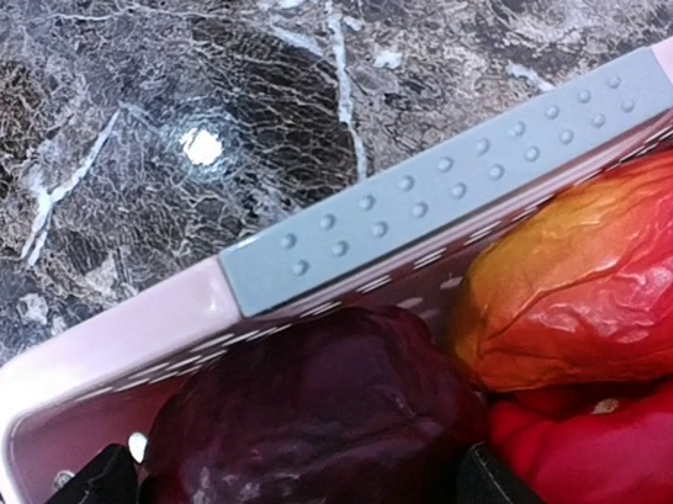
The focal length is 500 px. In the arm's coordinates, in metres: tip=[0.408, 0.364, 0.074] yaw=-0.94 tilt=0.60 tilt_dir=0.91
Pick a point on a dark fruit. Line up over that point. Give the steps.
Dark fruit: pixel (309, 453)
Where the gripper would land: (297, 475)
Gap right in the image ≈ 0.005 m
Gap up in the image ≈ 0.010 m
Image right, in the arm's axes = (cos(yaw), sin(yaw)) = (cos(-0.94), sin(-0.94)) = (0.590, -0.808)
Image up, in the arm's axes = (-sin(yaw), cos(yaw)) = (0.808, 0.590)
Move = gap right · image right + gap up · image up = 0.005 · (0.590, -0.808) + 0.010 · (0.808, 0.590) = (0.011, 0.002) m
New position = tip + move = (0.408, 0.364) + (0.011, 0.002) = (0.419, 0.366) m
Distance to move = √(0.011² + 0.002²) = 0.011 m
Lined up before moving (within 0.02 m)? 0.011 < 0.02, so yes
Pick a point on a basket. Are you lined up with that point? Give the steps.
Basket: pixel (91, 360)
Where the gripper would land: (297, 475)
Gap right in the image ≈ -0.031 m
Gap up in the image ≈ 0.026 m
Image right, in the arm's axes = (cos(yaw), sin(yaw)) = (cos(-0.94), sin(-0.94)) = (0.590, -0.808)
Image up, in the arm's axes = (-sin(yaw), cos(yaw)) = (0.808, 0.590)
Move = gap right · image right + gap up · image up = -0.031 · (0.590, -0.808) + 0.026 · (0.808, 0.590) = (0.003, 0.040) m
New position = tip + move = (0.408, 0.364) + (0.003, 0.040) = (0.411, 0.404) m
Distance to move = √(0.003² + 0.040²) = 0.040 m
Lined up (within 0.02 m)? 0.040 ≥ 0.02, so no
